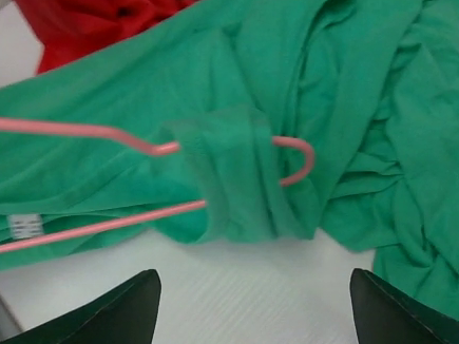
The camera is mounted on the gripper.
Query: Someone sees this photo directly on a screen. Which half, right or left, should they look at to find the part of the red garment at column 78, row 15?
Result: Left
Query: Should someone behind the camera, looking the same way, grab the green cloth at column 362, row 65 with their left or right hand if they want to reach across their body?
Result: Left
